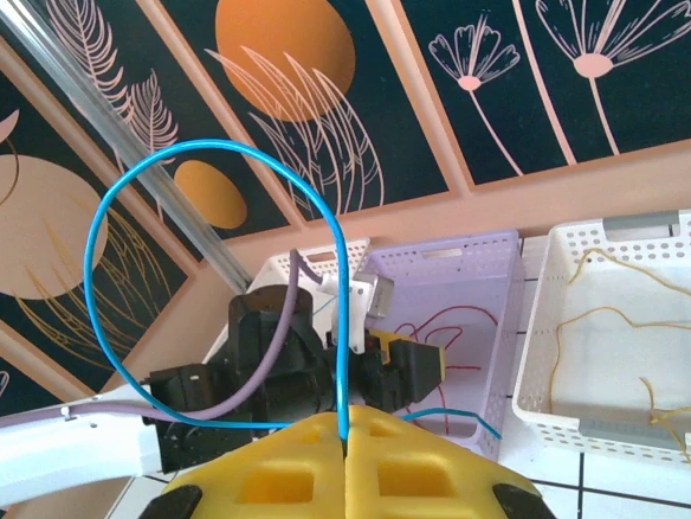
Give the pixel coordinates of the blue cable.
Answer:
[342, 328]

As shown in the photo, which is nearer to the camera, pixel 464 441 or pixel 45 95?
pixel 464 441

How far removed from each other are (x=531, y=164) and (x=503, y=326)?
267mm

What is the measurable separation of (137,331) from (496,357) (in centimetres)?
71.2

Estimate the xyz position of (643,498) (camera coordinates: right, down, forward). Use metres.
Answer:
(0.280, 0.224, 0.441)

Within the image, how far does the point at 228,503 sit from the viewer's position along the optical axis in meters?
0.060

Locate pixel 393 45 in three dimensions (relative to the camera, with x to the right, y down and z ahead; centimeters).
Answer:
(6.6, -29.3, 64.2)

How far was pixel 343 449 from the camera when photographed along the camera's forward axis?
73mm

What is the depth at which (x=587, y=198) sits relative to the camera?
2.309ft

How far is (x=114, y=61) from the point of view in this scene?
0.825m

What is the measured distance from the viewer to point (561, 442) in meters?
0.494

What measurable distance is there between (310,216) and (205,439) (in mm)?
615

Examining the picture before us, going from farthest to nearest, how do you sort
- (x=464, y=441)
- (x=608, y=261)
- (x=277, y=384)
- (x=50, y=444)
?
(x=608, y=261) > (x=464, y=441) > (x=277, y=384) > (x=50, y=444)

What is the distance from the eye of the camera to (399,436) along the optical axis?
7.8 centimetres

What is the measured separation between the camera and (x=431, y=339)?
0.708 metres

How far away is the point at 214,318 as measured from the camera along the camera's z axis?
1.099 m

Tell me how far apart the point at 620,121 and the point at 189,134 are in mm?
716

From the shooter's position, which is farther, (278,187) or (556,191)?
(278,187)
